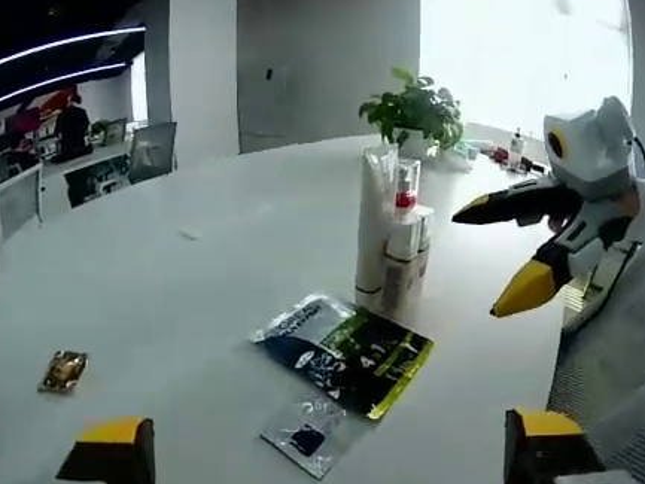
Figure out the depth difference between the potted plant at (414, 109) and the closer spot at pixel (125, 246) The potted plant at (414, 109) is farther by 19.3 inches.
At what distance from the camera does the dark green-and-blue sachet at (344, 352) appear? It's about 11.5 inches away.
Depth reading at the spot at pixel (133, 81)? Maybe 160.4 inches.
How far away from the viewer does the spot at pixel (383, 36) sit? Roughly 91.0 inches from the viewpoint.
Estimate how far the round white table at (143, 288) lies from the spot at pixel (154, 109) in the physical scene. ~116.8 inches
delta depth the spot at pixel (154, 109) vs the spot at pixel (441, 282)? The gap is 86.4 inches.
Of the two, the spot at pixel (312, 172) and the round white table at (143, 288), which is closest to the camera? The round white table at (143, 288), it seems.
